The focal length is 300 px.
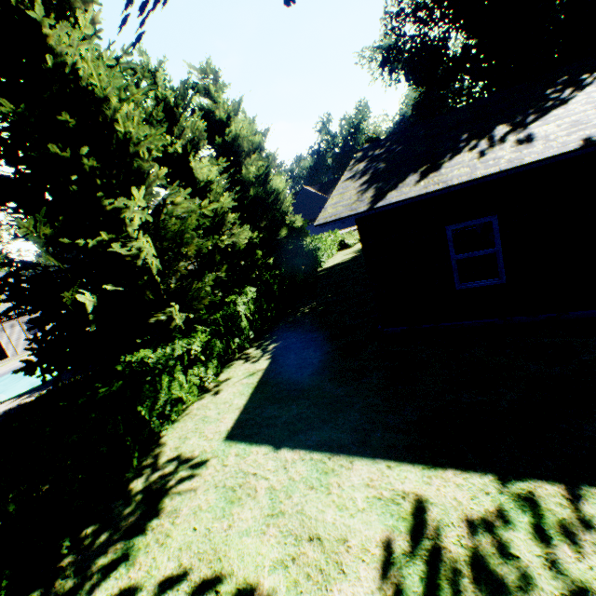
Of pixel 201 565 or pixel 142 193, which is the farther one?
pixel 142 193

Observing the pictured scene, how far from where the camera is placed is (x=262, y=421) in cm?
640

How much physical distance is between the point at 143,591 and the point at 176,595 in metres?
0.50

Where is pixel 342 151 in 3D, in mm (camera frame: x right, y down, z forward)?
(11383, -37745, 76688)

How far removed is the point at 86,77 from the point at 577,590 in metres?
12.7

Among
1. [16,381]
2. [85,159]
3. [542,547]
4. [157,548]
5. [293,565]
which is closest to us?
[542,547]

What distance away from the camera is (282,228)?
1931cm

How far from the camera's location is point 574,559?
9.32 feet

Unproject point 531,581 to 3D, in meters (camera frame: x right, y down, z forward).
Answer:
(2.18, 2.65, 2.78)

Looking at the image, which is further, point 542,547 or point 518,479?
point 518,479

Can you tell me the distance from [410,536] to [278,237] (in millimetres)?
17827

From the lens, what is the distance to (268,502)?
14.5ft

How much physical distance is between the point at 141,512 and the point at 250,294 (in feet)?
25.7

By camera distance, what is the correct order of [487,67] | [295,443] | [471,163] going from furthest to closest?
[487,67] → [471,163] → [295,443]

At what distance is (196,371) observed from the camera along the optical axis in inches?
319

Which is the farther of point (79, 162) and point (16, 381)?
point (16, 381)

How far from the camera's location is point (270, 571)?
3518 mm

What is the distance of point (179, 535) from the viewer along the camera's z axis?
4.32 meters

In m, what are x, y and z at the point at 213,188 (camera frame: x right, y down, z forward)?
(-3.81, -4.95, 13.48)

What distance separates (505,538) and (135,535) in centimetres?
499

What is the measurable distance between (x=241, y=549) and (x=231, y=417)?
3.17 metres

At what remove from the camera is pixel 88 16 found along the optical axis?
7348 mm

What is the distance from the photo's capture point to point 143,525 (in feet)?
15.4
